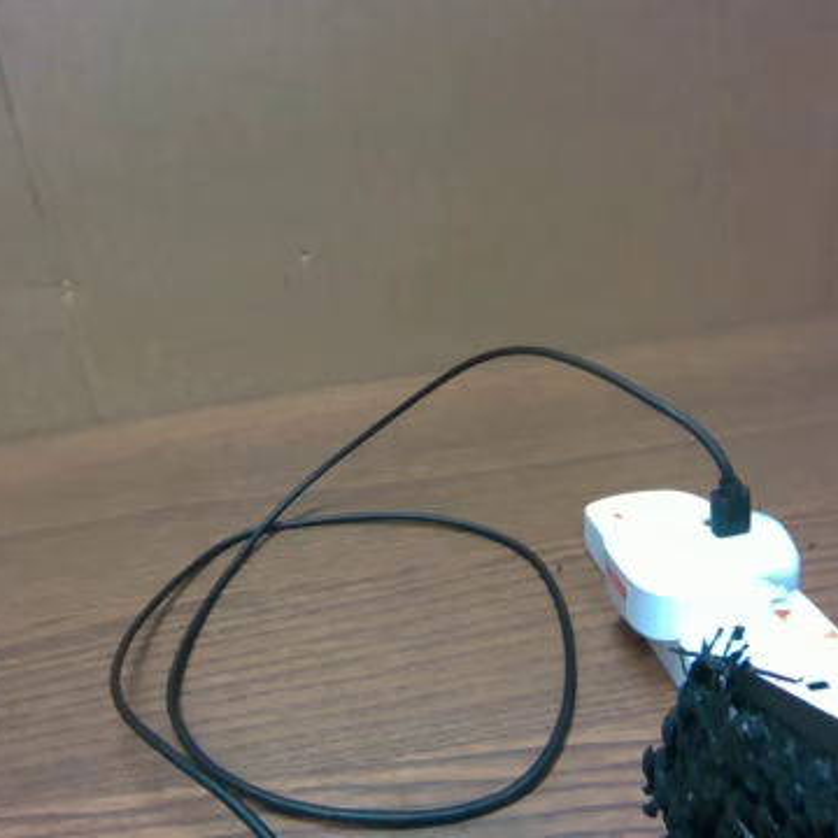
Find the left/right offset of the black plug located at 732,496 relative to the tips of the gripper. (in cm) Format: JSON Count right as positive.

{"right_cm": 16.6}

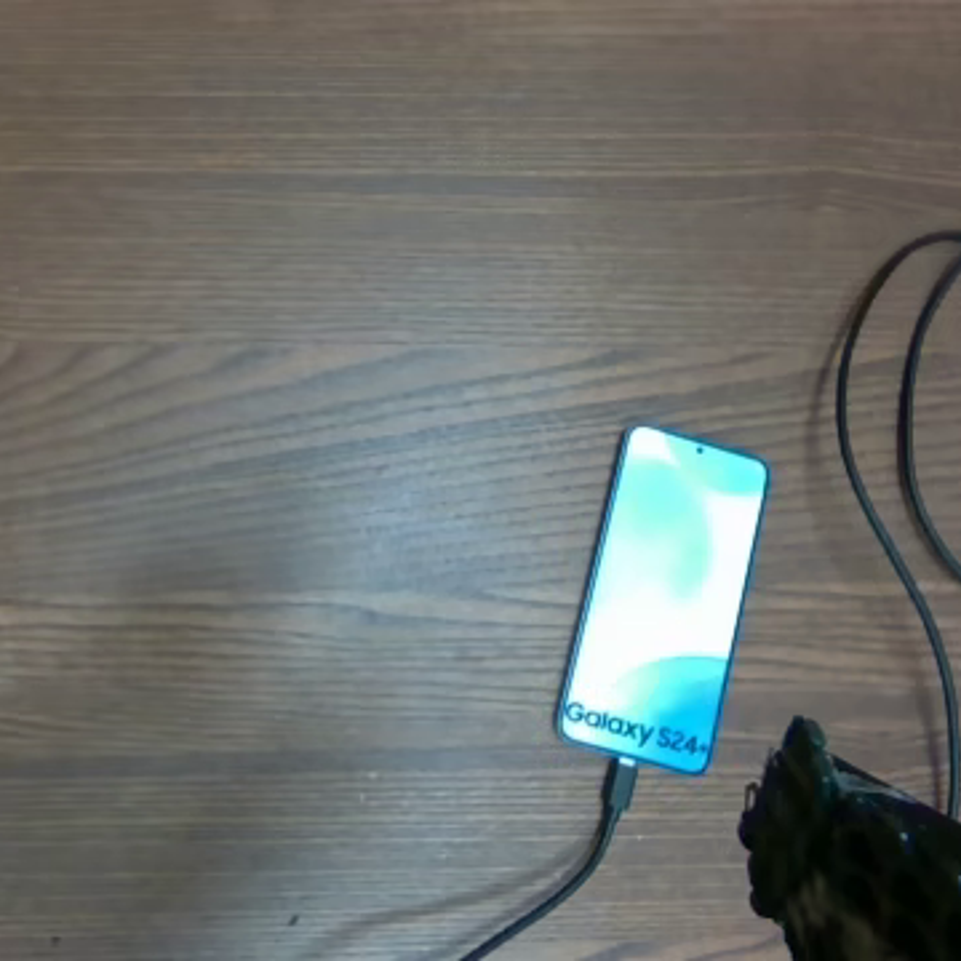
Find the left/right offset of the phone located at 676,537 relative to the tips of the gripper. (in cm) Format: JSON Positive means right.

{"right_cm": 15.3}

